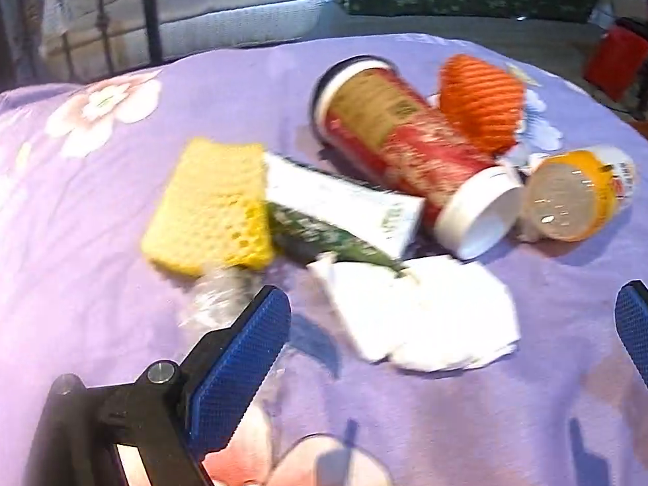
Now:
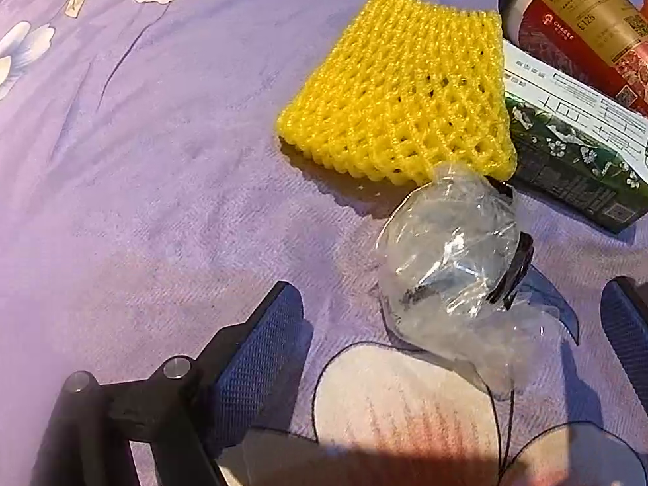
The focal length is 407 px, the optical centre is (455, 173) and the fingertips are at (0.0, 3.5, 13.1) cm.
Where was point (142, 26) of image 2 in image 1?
[68, 178]
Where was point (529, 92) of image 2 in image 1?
[289, 196]
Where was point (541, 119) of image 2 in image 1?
[294, 216]
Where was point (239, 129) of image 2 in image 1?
[127, 250]
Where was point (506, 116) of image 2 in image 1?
[264, 220]
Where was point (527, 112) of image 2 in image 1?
[286, 212]
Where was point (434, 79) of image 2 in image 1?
[218, 202]
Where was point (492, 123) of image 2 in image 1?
[251, 228]
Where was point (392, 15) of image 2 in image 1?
[198, 159]
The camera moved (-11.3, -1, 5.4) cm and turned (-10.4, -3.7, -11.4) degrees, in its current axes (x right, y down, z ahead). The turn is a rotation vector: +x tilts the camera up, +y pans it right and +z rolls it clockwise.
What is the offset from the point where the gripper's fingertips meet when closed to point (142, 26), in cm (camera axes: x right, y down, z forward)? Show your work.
In image 1: (68, 178)
Lens distortion: too large to triangulate
Estimated depth ≈ 19.7 cm
Right of the camera ≈ -20.8 cm
Down from the camera ≈ -9.8 cm
From the fingertips = (right, down, depth) - fingertips = (-20.8, -9.8, 19.7) - (0.0, 3.5, 13.1) = (-20.8, -13.3, 6.6) cm
Between the fingers? no
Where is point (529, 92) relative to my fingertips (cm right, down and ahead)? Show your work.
In image 1: (289, 196)
Lens distortion: too large to triangulate
Estimated depth ≈ 17.3 cm
Right of the camera ≈ 3.3 cm
Down from the camera ≈ -3.5 cm
From the fingertips = (right, down, depth) - fingertips = (3.3, -3.5, 17.3) - (0.0, 3.5, 13.1) = (3.3, -7.0, 4.2) cm
Between the fingers? no
